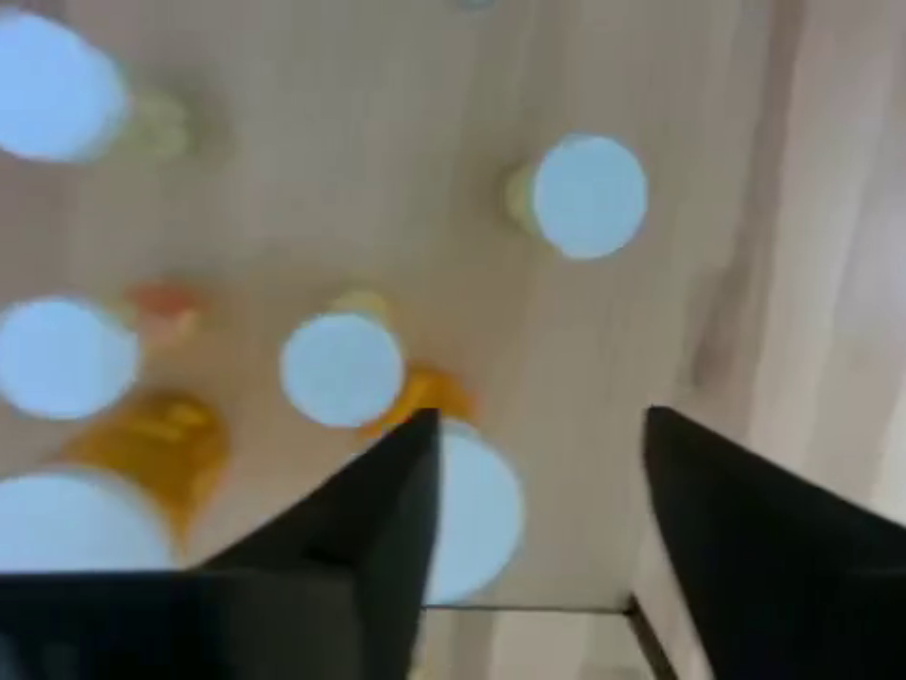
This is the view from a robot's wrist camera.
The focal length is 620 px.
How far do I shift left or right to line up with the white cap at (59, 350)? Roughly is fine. left 10 cm
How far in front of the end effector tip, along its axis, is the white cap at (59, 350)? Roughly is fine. approximately 2 cm
